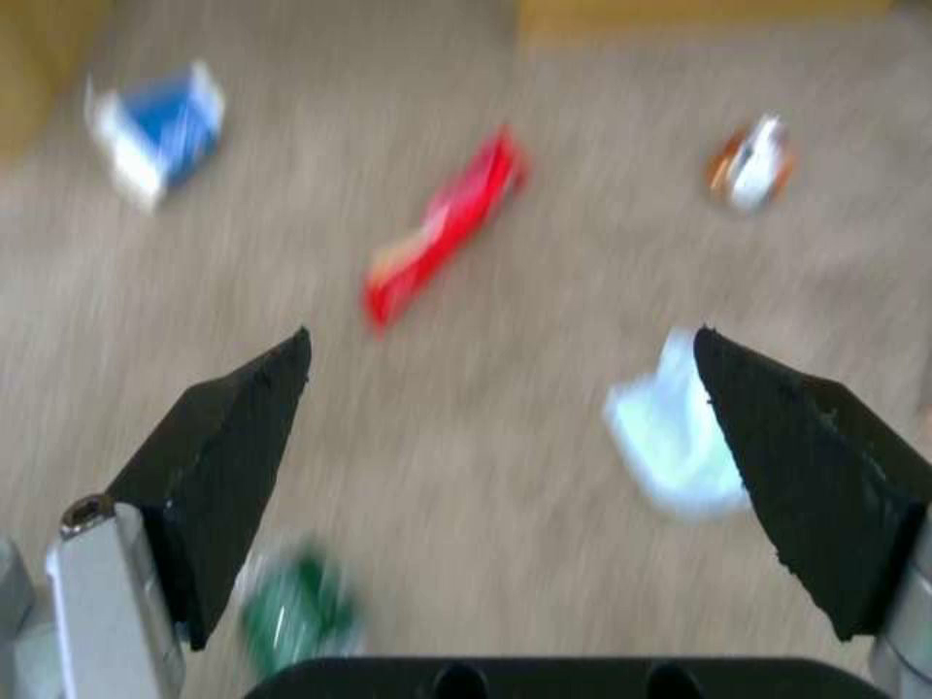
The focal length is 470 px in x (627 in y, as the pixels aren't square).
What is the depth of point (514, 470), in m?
0.406
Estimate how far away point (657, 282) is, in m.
0.498
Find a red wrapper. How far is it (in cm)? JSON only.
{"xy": [406, 265], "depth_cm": 47.7}
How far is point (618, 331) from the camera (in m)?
0.471
